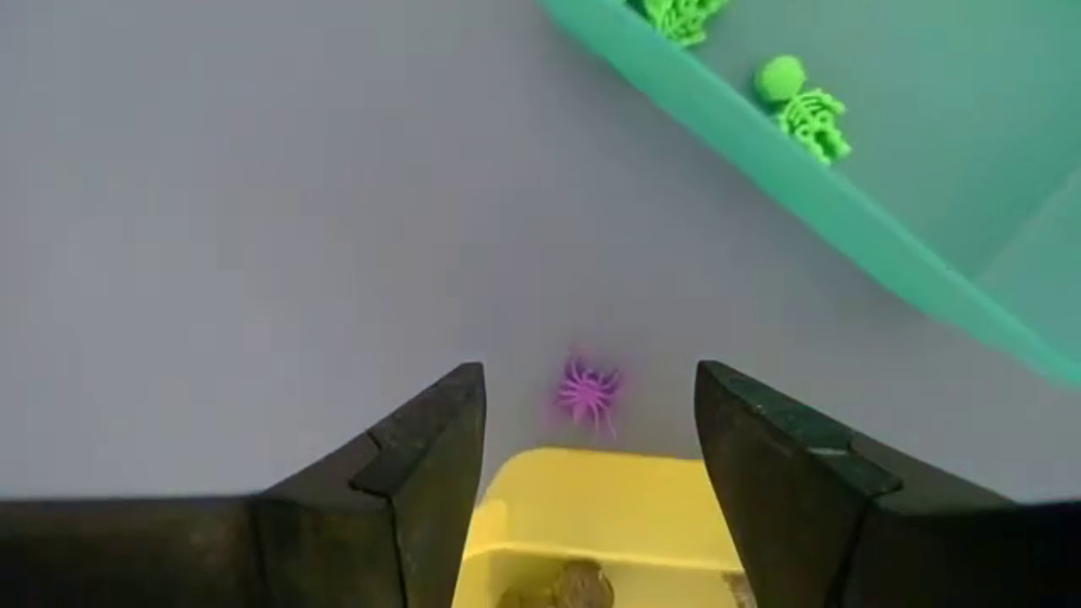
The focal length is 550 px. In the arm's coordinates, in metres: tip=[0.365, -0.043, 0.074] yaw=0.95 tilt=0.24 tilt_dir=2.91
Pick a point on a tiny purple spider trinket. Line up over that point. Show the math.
Tiny purple spider trinket: at (586, 396)
Where the gripper would land: (591, 324)
Error right in the picture ≈ -0.001 m
Error up in the picture ≈ -0.026 m
Picture right, in the arm's axes = (cos(yaw), sin(yaw)) = (cos(0.95), sin(0.95)) = (0.582, 0.813)
Picture up, in the arm's axes = (-sin(yaw), cos(yaw)) = (-0.813, 0.582)
Move = error right * picture right + error up * picture up = -0.001 * (0.582, 0.813) + (-0.026) * (-0.813, 0.582) = (0.021, -0.016) m
Goal = tip + move = (0.365, -0.043) + (0.021, -0.016) = (0.386, -0.059) m
Length of the move = sqrt(0.021^2 + (-0.016)^2) = 0.026 m
Lined up before moving (within 0.02 m)? 0.026 >= 0.02, so no
